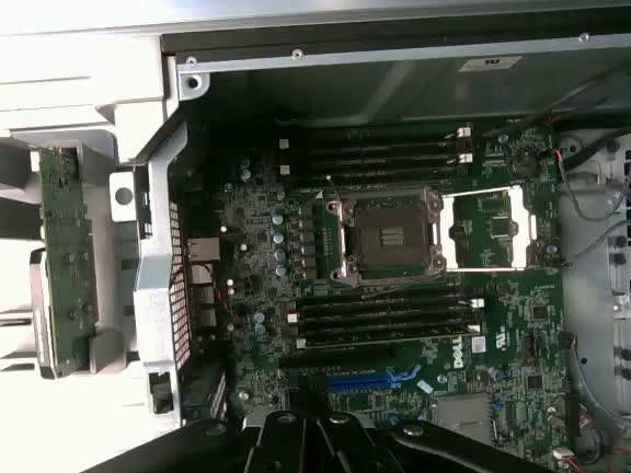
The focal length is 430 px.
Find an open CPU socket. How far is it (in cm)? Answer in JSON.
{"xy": [385, 237], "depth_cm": 35.3}
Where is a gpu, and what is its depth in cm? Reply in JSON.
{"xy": [67, 264], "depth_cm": 30.8}
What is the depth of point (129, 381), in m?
0.37
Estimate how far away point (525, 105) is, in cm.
33.0
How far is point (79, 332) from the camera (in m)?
0.32
